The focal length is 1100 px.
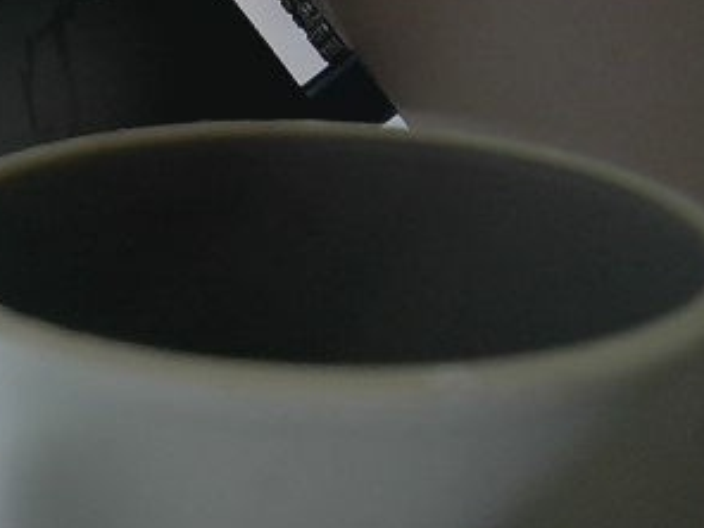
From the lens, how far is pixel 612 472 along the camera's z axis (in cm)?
9.1

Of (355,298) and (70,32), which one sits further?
(70,32)

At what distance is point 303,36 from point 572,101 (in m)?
0.71

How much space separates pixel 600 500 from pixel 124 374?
0.04m

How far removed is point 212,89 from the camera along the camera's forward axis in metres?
0.78

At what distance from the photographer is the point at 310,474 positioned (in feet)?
0.27

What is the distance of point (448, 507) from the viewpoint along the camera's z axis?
8.4 centimetres

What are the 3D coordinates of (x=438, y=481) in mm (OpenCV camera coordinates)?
(6, 16, 84)

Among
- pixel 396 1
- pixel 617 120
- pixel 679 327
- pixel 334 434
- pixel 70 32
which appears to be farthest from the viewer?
pixel 70 32

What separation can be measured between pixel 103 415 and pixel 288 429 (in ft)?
0.04

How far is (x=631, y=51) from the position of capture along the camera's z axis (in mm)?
454

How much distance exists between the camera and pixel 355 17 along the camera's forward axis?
697 mm

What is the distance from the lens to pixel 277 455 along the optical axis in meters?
0.08

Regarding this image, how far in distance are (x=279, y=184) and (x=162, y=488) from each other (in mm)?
73

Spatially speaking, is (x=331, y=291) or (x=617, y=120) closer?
(x=331, y=291)

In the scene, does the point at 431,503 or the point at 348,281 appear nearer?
the point at 431,503

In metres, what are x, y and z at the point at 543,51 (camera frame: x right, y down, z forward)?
(0.088, -0.098, 0.517)

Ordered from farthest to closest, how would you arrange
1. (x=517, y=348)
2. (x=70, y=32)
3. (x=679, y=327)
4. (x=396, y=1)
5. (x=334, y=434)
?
(x=70, y=32), (x=396, y=1), (x=517, y=348), (x=679, y=327), (x=334, y=434)

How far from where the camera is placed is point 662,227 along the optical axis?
4.96 inches

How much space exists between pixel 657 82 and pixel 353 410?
15.85 inches

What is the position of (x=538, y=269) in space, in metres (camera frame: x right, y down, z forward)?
(0.023, 0.001, 0.142)

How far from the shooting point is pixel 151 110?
2.515 ft
